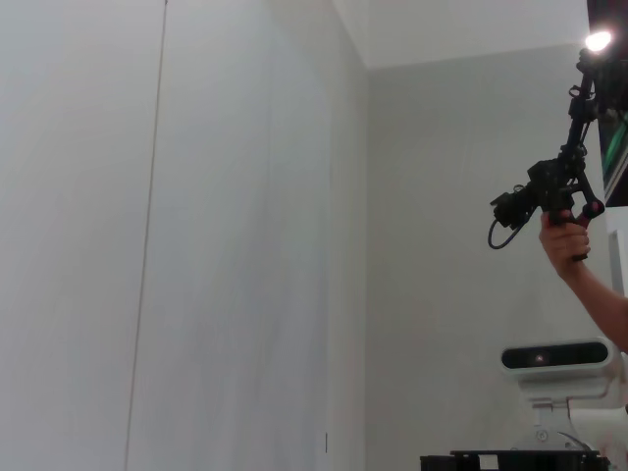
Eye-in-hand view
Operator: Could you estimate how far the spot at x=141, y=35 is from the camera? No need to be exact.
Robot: Depth: 74 centimetres.
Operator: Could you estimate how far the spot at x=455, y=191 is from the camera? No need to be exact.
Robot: Depth: 171 centimetres.
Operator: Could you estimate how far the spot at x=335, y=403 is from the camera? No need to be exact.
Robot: Depth: 139 centimetres.
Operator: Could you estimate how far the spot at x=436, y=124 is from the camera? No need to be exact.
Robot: Depth: 177 centimetres.
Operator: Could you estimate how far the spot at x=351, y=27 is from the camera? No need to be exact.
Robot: Depth: 170 centimetres.
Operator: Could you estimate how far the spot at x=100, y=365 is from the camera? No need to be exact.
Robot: Depth: 64 centimetres.
